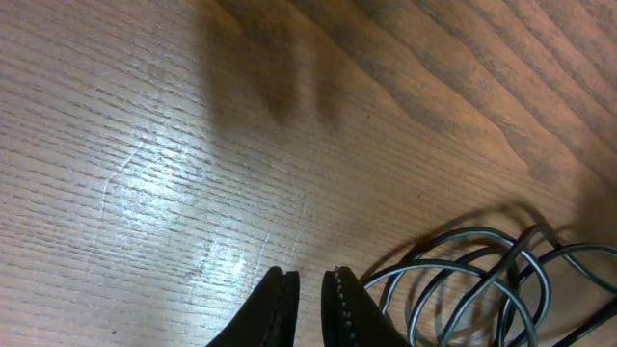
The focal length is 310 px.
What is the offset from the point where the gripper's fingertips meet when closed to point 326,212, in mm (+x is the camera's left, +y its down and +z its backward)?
(-8, -15, -56)

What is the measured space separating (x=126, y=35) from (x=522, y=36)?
6.28 inches

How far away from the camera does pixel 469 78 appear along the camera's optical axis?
0.456ft

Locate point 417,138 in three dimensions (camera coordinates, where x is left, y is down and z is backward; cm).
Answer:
(-5.0, -1.7, -14.5)

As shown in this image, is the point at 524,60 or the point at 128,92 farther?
the point at 524,60

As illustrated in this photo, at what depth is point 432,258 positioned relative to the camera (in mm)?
168

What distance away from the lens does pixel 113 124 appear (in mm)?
116

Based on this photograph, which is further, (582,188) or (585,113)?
(582,188)

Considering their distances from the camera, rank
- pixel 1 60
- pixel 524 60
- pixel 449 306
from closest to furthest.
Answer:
pixel 1 60, pixel 524 60, pixel 449 306

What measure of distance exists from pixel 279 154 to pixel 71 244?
0.095 metres

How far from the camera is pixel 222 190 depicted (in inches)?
5.34

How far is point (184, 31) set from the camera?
11.0 centimetres

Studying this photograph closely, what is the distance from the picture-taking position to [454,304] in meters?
0.198

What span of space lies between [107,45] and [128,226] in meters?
0.072

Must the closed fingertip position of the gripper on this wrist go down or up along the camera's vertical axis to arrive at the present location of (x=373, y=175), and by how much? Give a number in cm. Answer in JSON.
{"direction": "up", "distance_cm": 3.3}

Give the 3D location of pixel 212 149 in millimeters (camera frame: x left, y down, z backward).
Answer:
(40, -10, -128)

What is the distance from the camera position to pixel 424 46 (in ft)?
0.424

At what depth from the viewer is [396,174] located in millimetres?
151

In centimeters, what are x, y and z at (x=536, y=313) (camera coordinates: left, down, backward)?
(-15.2, 9.4, -20.9)

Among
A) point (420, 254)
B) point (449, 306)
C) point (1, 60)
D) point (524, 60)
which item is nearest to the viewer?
point (1, 60)

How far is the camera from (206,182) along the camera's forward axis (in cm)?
13.3

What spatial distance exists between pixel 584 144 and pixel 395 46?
12.7 centimetres

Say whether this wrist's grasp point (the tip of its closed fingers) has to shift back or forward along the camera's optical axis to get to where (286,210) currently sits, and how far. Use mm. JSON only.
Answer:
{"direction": "forward", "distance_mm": 51}

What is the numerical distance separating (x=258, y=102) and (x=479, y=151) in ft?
0.364

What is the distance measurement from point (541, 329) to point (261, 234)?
228mm

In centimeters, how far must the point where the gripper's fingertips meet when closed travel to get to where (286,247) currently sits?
6.0

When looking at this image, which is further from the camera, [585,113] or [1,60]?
[585,113]
